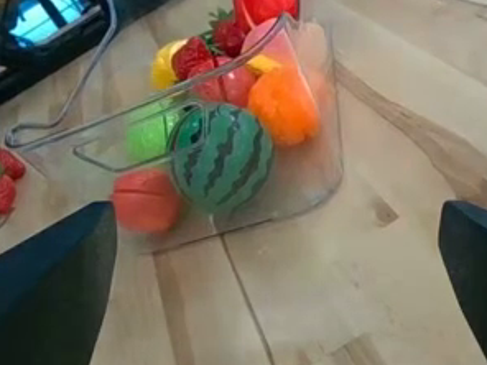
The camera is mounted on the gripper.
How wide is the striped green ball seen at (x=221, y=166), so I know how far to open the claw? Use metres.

The true width of the striped green ball seen at (x=221, y=166) is 0.054 metres.

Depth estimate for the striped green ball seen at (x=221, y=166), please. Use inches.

From where the picture was taken, the striped green ball seen at (x=221, y=166) is about 11.3 inches away.

